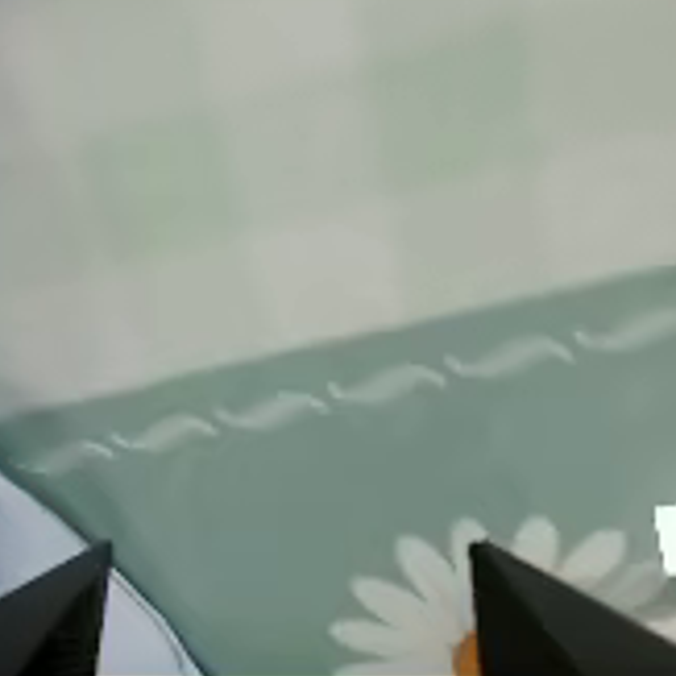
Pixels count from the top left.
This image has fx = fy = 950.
[request] which of the point at [279, 362] and the point at [499, 578] does the camera see from farther away
[reply] point at [279, 362]
[request] For this image, determine the depth of the point at [454, 114]. (in centimeters) Leave out the unit.
[reply] 27.8
[request] How far apart, point to point, are the point at [279, 362] and the point at [89, 80]? (in centimeters) Leave out the unit.
[reply] 10.4
[request] Distance of the point at [304, 263] from the lens? (in centimeters) Leave out the unit.
[reply] 29.7
[request] What depth would a depth sensor at the camera report for the point at [89, 80]? (in centimeters) Leave out the unit.
[reply] 28.1
[request] Estimate the distance from the camera to the point at [159, 308]. (in centimeters) Leave out the unit.
[reply] 30.6
[request] Estimate how far the point at [304, 263] lies from the point at [520, 234] in the physical scene. (in centimeters) Leave out the unit.
[reply] 6.6
[request] What's the depth of the point at [520, 234] in this frame? (in centimeters) Leave out the unit.
[reply] 29.0
